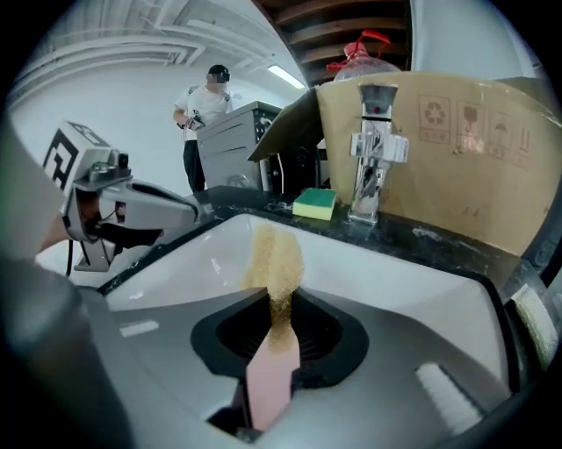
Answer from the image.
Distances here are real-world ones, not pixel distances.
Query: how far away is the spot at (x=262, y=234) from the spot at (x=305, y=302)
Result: 6.9 cm
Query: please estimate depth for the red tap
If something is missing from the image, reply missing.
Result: missing
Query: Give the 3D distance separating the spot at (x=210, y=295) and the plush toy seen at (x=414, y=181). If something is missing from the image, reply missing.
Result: missing
